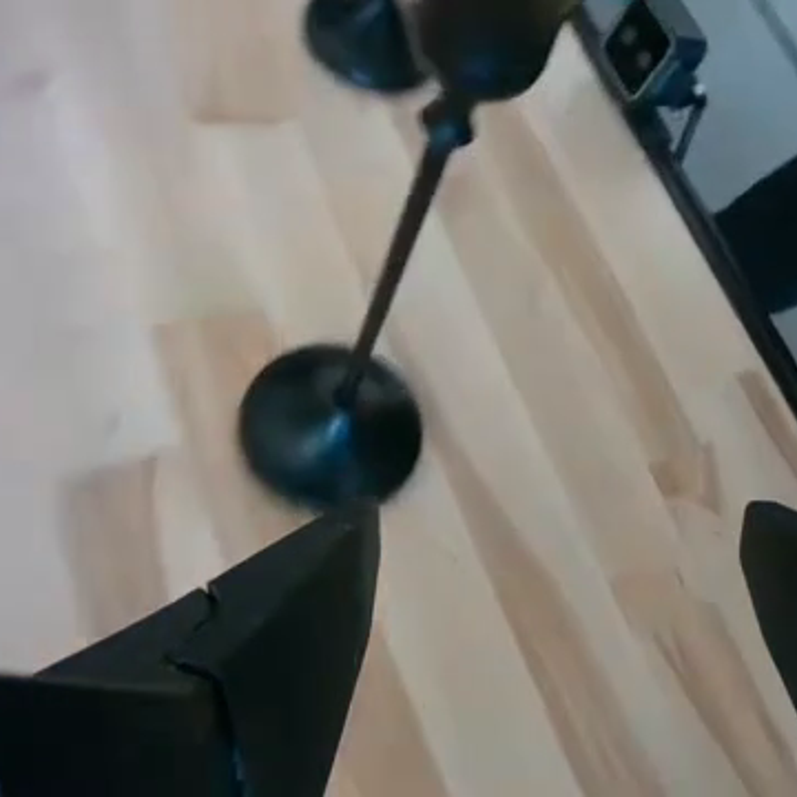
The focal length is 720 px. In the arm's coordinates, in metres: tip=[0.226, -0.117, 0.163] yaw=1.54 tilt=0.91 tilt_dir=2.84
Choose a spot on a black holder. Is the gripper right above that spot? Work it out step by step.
Black holder: at (328, 412)
Where the gripper would land: (378, 684)
Gap right in the image ~ -0.030 m
Gap up in the image ~ 0.085 m
Image right, in the arm's axes = (cos(yaw), sin(yaw)) = (cos(1.54), sin(1.54)) = (0.031, 1.000)
Image up, in the arm's axes = (-sin(yaw), cos(yaw)) = (-1.000, 0.031)
Move = gap right * image right + gap up * image up = -0.030 * (0.031, 1.000) + 0.085 * (-1.000, 0.031) = (-0.086, -0.027) m
Goal = tip + move = (0.226, -0.117) + (-0.086, -0.027) = (0.140, -0.144) m
Length of the move = sqrt((-0.086)**2 + (-0.027)**2) = 0.090 m
Lined up (within 0.02 m)? 0.090 >= 0.02, so no
